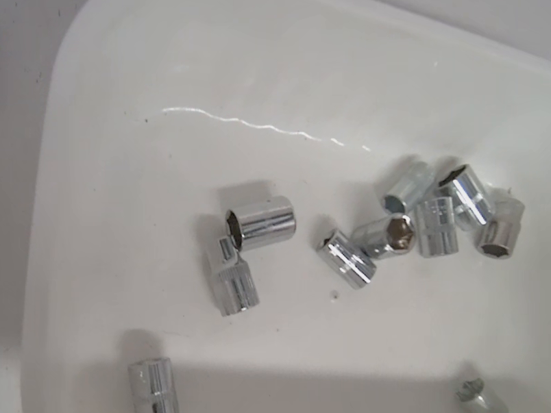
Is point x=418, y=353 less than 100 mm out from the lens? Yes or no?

No.

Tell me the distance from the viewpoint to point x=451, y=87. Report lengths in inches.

8.2 in.

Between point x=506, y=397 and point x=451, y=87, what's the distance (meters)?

0.153 m.

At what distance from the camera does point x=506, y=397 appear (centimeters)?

25.3 cm.

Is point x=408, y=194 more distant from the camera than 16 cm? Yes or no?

Yes.

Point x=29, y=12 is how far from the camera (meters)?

0.188 m.

